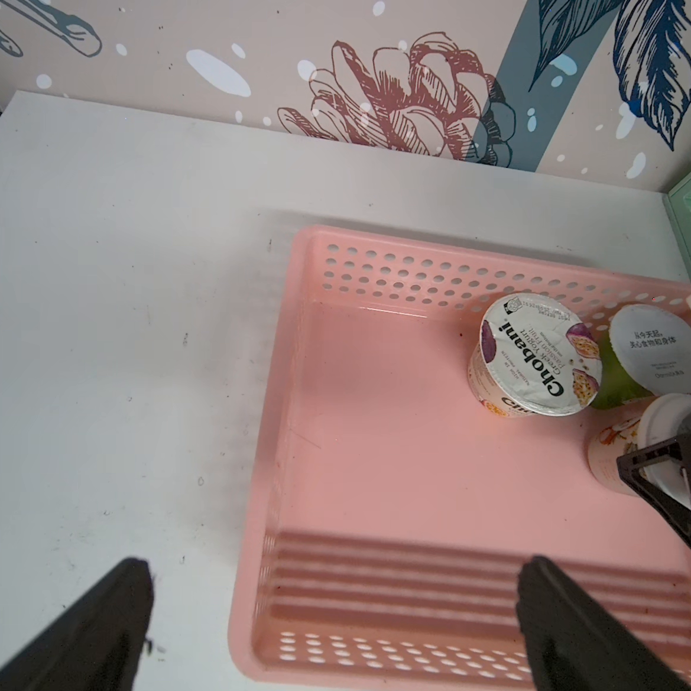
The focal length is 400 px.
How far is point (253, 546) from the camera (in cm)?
20.4
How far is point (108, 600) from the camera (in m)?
0.08
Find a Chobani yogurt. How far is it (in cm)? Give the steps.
Location: (534, 363)
Edges: (534, 294), (534, 412)
Size in pixels = 412 - 294 = 118 px
Physical size ~ 9.2 cm
Distance from the camera = focal length * physical size / size in pixels = 400 * 9.2 / 118 = 31.2 cm
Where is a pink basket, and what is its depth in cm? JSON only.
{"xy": [408, 498], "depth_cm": 30.0}
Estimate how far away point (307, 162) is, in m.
0.43
